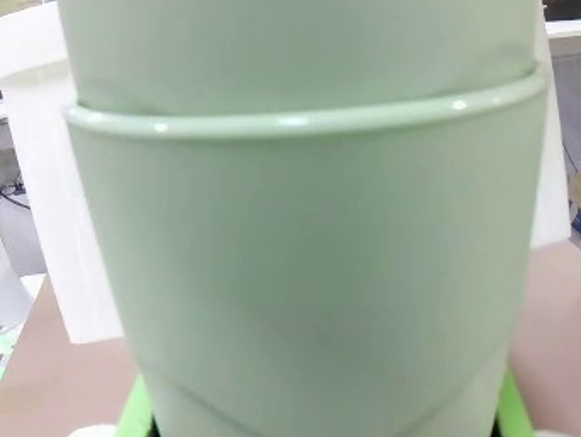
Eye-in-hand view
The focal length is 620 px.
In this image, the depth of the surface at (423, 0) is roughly 6.0cm.
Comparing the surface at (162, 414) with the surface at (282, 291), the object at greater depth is the surface at (162, 414).
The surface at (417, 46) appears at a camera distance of 6.2cm.
